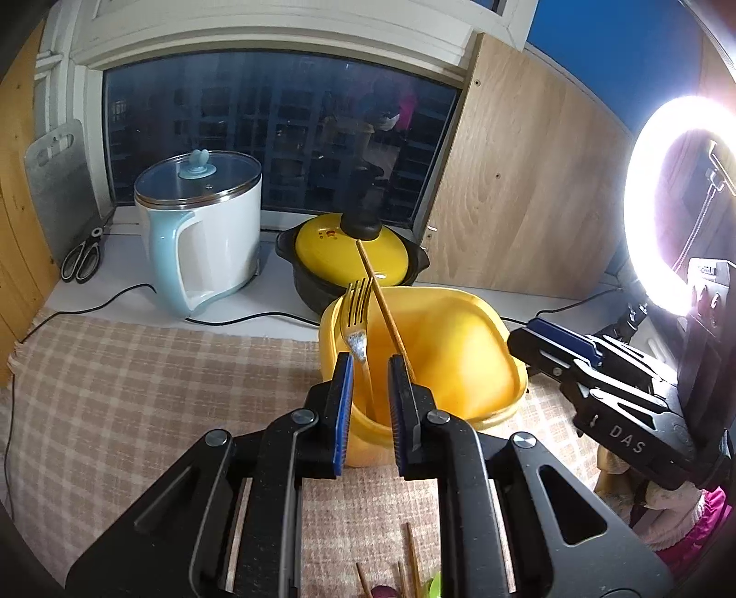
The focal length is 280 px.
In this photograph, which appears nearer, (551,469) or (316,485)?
(551,469)

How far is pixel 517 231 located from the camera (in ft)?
1.437

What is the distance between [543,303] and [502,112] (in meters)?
0.409

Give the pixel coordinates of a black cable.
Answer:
[116,296]

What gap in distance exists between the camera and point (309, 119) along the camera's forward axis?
1.255 feet

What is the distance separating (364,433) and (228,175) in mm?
304

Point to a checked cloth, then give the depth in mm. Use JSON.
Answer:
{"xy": [138, 391], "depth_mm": 214}

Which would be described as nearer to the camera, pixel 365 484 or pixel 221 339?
pixel 365 484

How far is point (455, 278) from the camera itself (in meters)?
0.480

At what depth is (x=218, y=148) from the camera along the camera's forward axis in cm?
38.6

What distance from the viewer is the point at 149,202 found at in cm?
21.8

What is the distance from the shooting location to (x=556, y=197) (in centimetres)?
40.4

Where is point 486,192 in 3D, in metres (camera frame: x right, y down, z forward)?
(0.180, -0.151, 0.388)

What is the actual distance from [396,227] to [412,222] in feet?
0.110

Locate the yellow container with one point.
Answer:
(483, 405)

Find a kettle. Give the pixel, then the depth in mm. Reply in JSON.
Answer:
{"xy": [207, 239], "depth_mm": 266}

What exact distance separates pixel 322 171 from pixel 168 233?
0.301 meters

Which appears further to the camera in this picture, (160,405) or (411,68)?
(411,68)

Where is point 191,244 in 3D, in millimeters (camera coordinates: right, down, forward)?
(-186, -50, 252)

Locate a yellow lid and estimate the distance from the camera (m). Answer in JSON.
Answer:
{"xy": [350, 262], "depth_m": 0.309}

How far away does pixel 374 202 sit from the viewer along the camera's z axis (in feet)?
1.658

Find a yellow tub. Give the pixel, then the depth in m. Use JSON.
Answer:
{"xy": [460, 368], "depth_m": 0.228}

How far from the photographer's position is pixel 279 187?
45.9 cm
